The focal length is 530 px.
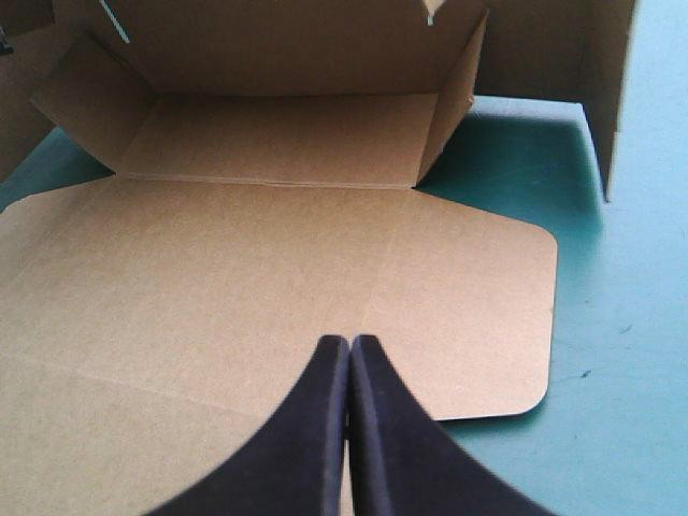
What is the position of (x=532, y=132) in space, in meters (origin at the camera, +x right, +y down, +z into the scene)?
(0.133, -0.070, 0.375)

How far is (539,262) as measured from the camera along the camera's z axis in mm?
303

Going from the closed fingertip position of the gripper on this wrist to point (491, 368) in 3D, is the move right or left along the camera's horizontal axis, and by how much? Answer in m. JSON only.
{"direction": "right", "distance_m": 0.074}

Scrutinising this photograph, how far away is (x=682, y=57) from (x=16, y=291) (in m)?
0.508

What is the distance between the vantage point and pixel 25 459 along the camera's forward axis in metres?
0.293

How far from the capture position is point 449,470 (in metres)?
0.070

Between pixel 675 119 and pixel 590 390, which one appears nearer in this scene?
pixel 590 390

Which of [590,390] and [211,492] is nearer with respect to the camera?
[211,492]

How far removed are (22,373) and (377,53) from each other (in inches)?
12.25

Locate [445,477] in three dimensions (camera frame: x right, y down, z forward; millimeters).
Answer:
(13, 31, 68)

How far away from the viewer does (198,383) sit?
30.1 cm

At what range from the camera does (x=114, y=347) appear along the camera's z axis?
1.086 ft

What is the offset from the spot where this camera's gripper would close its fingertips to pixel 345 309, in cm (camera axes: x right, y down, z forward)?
(0.0, 1.3, 19.2)

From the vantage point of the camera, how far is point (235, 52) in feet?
1.326

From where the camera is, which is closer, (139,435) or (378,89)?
(139,435)

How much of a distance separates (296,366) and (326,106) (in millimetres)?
215

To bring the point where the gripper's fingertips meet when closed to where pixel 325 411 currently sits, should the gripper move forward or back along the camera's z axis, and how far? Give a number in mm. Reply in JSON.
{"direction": "back", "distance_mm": 37}

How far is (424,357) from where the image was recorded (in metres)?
0.283

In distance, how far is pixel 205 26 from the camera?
388 mm

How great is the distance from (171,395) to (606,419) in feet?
0.730

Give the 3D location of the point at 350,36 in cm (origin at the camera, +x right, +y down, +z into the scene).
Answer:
(0.6, -13.4, 36.3)

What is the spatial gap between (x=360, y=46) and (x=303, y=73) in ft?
0.185

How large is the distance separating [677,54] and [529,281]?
0.760 feet

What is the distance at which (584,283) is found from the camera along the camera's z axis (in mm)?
289

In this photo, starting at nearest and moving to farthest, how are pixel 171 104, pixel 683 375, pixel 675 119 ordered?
pixel 683 375
pixel 675 119
pixel 171 104

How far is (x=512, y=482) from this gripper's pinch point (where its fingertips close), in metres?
0.155

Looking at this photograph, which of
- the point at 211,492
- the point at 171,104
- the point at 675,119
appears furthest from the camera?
the point at 171,104
